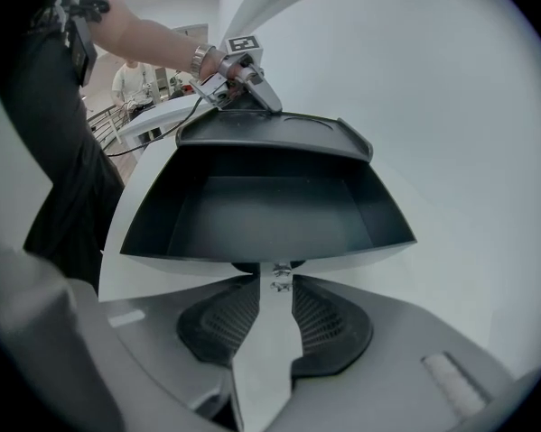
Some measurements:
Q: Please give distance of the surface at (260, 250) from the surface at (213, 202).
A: 8.8 centimetres
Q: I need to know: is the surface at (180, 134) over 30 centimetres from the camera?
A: No
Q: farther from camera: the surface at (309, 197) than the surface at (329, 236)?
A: Yes
